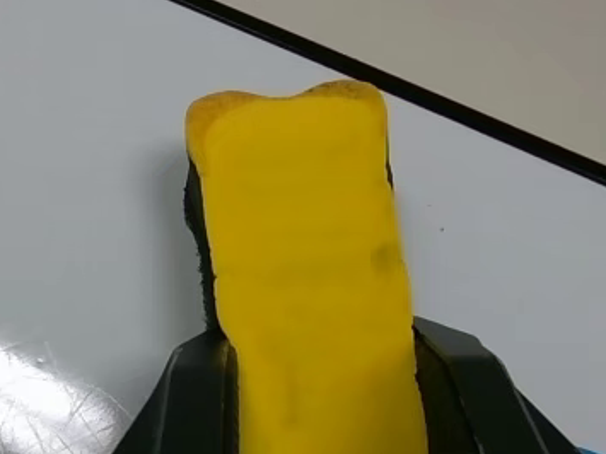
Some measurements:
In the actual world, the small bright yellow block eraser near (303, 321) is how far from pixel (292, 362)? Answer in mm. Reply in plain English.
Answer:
Somewhere around 6 millimetres.
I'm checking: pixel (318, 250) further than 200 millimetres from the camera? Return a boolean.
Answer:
False
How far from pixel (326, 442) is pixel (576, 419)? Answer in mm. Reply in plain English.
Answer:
Estimated: 51 millimetres.
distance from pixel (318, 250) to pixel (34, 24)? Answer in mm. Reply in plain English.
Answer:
I'd say 82 millimetres.
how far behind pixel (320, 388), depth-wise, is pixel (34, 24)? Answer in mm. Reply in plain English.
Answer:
by 48 millimetres
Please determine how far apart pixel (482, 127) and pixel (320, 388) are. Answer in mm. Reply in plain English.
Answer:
It's about 71 millimetres.
